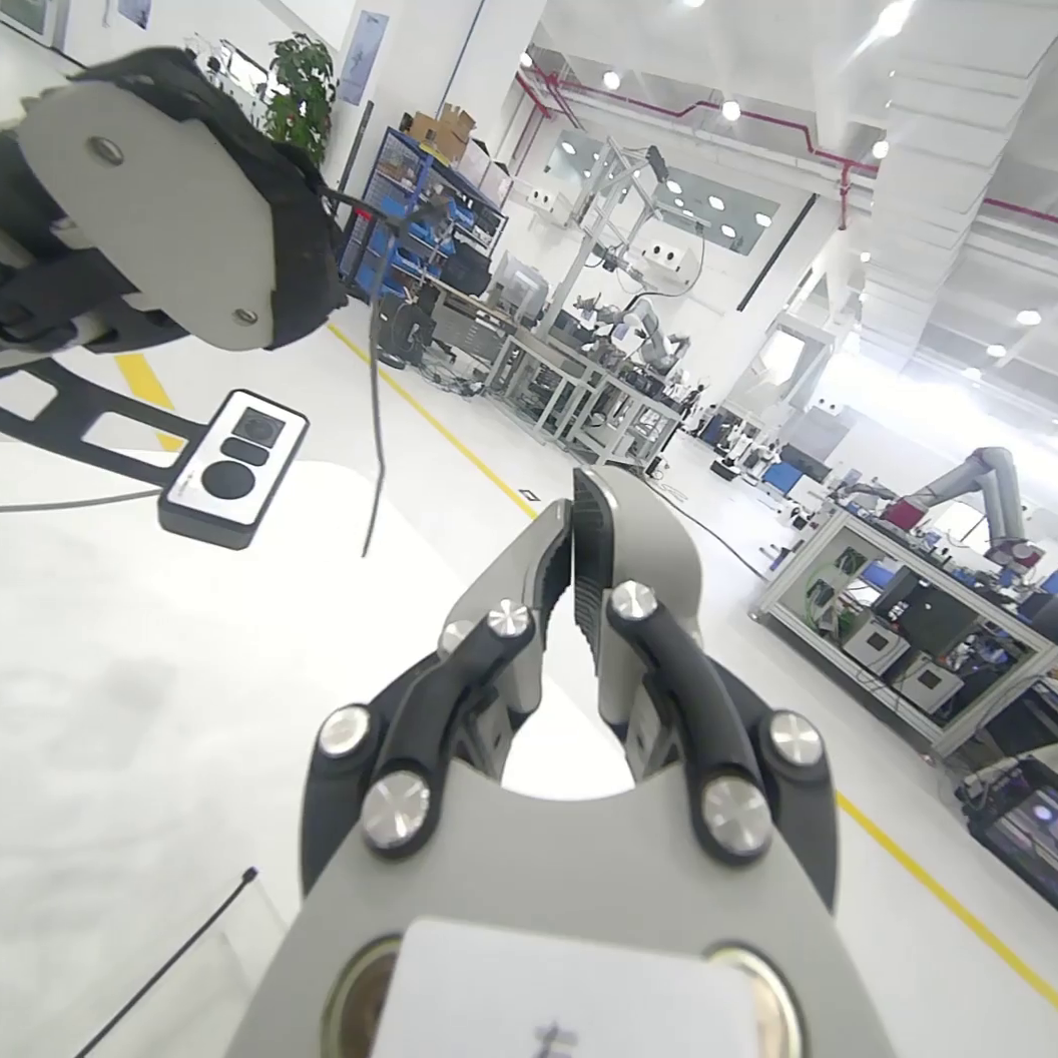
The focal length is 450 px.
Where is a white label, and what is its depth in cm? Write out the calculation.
Position in the image: (471, 990)
Endpoints: (390, 988), (749, 988)
Apparent span = 749 − 390 = 359 px
Real span ≈ 3.4 cm
Depth = focal length × real span ÷ apparent span = 450 × 3.4 ÷ 359 = 4.3 cm
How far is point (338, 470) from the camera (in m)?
0.615
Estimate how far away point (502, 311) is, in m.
4.246
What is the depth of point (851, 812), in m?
1.904
